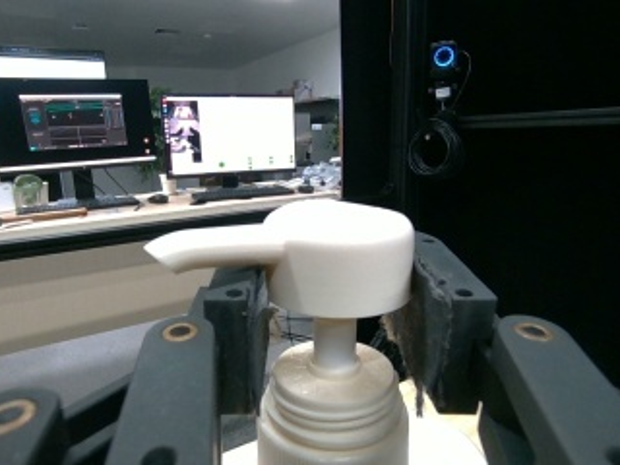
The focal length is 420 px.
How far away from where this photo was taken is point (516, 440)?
6.8 centimetres

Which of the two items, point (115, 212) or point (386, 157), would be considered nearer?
point (386, 157)

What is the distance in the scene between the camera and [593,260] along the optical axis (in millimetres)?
1049

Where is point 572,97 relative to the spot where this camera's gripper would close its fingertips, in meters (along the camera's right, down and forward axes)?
(0.624, -0.331, 0.910)

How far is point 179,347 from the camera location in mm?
68

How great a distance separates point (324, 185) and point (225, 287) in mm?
1879

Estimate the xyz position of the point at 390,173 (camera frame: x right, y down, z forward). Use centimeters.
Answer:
(26.9, -19.9, 142.5)

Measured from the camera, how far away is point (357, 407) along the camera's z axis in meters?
0.091

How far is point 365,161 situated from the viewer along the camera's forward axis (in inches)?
55.16

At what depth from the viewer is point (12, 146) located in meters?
1.536

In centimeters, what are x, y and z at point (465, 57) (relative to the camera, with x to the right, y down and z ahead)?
(43.9, -49.5, 119.6)

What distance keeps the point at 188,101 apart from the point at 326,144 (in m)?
3.558

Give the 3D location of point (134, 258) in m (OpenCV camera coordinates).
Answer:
(-0.645, 0.096, 1.524)

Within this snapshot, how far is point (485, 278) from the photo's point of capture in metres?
1.293

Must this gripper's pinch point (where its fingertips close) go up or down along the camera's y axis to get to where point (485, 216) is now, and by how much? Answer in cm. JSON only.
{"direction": "up", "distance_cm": 5.6}

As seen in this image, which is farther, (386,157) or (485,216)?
(386,157)

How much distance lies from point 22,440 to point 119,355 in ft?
7.275

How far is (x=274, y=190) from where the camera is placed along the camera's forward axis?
1848 millimetres

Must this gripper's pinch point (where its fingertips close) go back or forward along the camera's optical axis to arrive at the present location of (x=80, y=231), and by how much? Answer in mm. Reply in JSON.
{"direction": "forward", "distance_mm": 857}

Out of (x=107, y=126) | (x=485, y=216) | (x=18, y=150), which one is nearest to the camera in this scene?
(x=485, y=216)

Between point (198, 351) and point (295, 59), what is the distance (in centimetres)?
643.5

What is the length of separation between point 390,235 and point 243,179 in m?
1.896

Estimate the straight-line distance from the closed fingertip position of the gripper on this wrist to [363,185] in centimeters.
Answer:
132.5

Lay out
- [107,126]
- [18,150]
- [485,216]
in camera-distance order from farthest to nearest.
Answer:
1. [107,126]
2. [18,150]
3. [485,216]

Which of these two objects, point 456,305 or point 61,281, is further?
point 61,281

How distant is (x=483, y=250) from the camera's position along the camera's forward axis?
50.68 inches

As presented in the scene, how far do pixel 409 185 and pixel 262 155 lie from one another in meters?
0.791
